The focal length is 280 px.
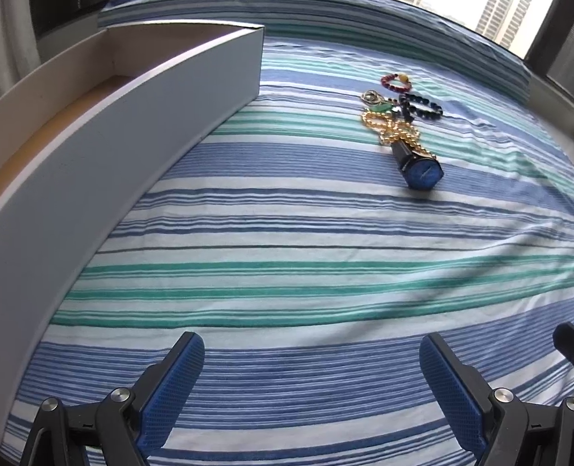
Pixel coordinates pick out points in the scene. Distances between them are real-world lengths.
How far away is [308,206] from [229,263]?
0.083 meters

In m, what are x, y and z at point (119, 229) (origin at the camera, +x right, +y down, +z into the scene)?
(-0.142, -0.006, 0.210)

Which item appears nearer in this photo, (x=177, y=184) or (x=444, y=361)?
(x=444, y=361)

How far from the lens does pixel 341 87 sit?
38.3cm

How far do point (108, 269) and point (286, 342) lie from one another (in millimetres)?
146

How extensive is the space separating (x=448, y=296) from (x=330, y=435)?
144 mm

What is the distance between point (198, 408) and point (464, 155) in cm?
41.1

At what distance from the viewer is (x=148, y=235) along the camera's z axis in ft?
0.680

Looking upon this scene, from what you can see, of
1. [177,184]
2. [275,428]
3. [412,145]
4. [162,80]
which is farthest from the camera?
[412,145]

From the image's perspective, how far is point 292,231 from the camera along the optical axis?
223mm

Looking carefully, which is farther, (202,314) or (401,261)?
(401,261)

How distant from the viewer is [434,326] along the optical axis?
185mm

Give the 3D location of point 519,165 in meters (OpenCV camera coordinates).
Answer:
(0.375, -0.123, 0.340)

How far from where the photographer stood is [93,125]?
14.6 centimetres

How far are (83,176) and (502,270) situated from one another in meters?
0.371

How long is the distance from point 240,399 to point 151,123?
0.212 meters

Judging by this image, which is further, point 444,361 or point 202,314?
point 202,314

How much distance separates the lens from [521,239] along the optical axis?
0.794 ft

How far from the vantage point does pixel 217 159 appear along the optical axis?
0.263 m

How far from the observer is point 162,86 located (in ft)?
0.618

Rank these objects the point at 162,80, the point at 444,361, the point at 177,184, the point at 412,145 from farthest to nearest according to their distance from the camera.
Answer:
the point at 412,145
the point at 177,184
the point at 162,80
the point at 444,361

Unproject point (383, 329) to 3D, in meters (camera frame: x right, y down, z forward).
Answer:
(0.067, 0.067, 0.182)

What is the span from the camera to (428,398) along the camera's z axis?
0.154 m
